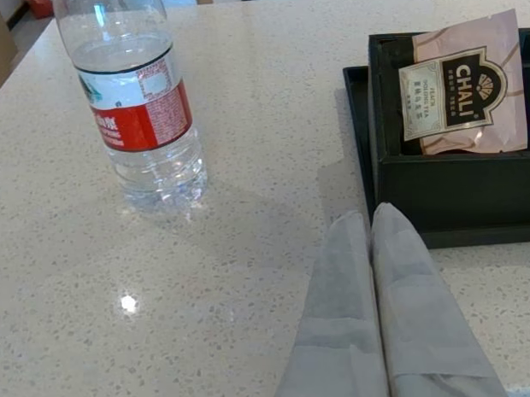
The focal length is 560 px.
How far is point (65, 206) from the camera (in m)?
0.429
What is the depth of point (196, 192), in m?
0.414
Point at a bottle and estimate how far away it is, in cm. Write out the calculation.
Pixel: (136, 91)
Endpoints: (82, 89), (175, 61)
Span in pixels = √((175 - 82)² + (89 - 61)²) = 97 px
Real span ≈ 5.9 cm
Depth = focal length × real span / span in pixels = 560 × 5.9 / 97 = 34.1 cm
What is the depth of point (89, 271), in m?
0.378
